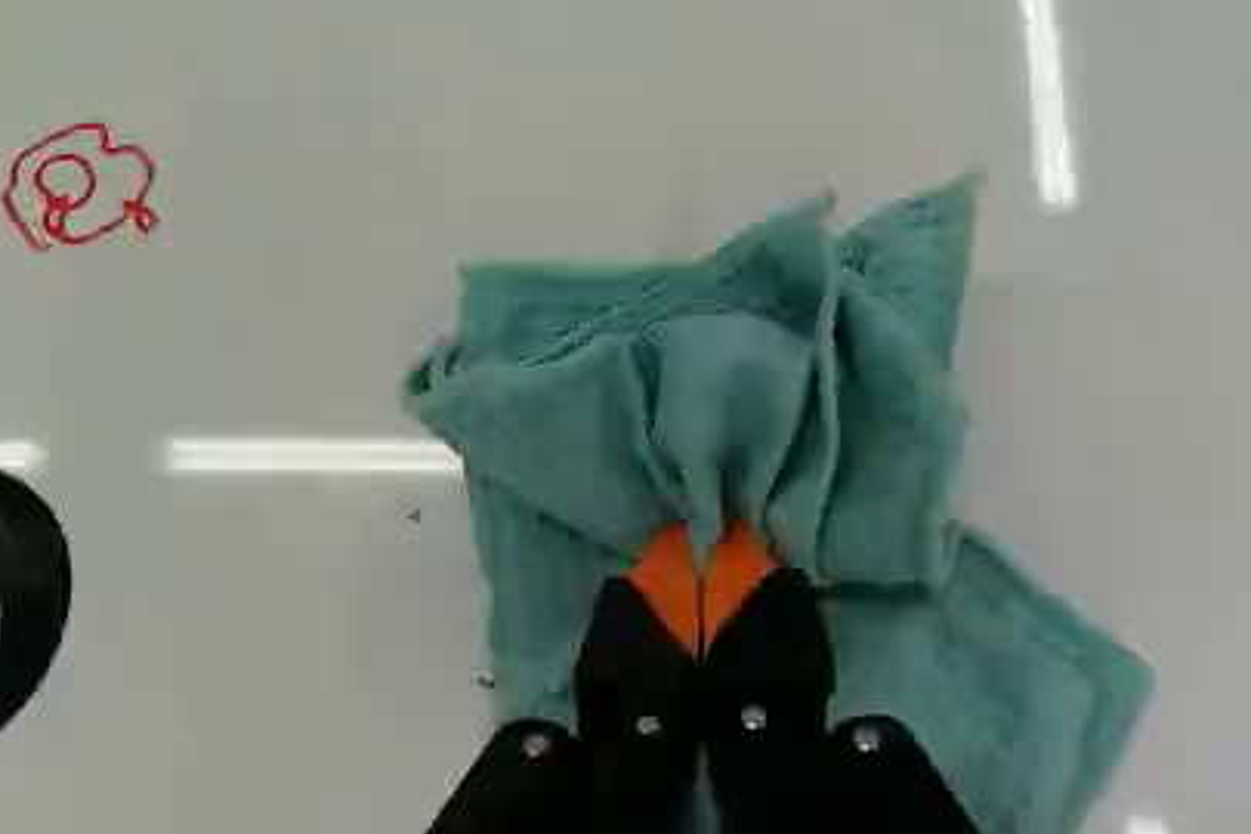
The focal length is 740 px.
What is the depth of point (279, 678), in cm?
21.0
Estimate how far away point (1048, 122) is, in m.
0.254
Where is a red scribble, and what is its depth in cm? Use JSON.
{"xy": [84, 189], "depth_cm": 25.1}
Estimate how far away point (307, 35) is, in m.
0.266
